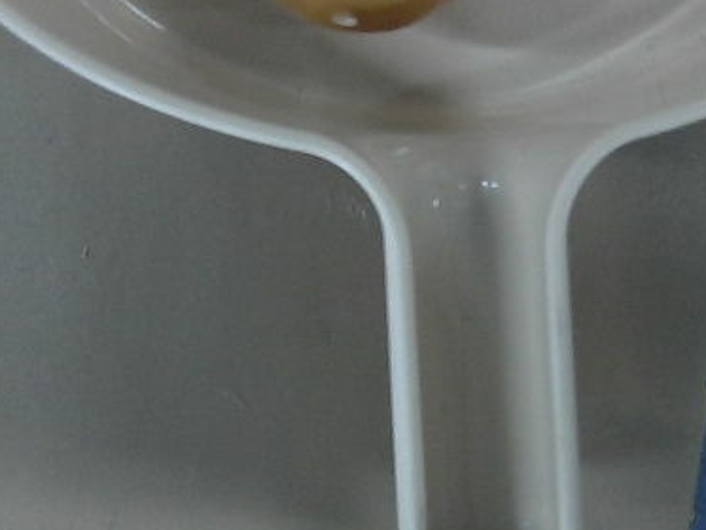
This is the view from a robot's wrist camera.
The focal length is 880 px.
depth at point (650, 269) (inches):
8.4
camera range to point (504, 449) (inches):
5.5
Euclidean distance point (697, 515) to point (233, 311) (inches):
5.1
farther one between point (561, 267) and point (103, 517):
point (103, 517)
camera range to point (245, 19) (inches):
7.9
camera depth of point (697, 515) (inches):
8.5
point (233, 311) depth estimate (inches):
8.8
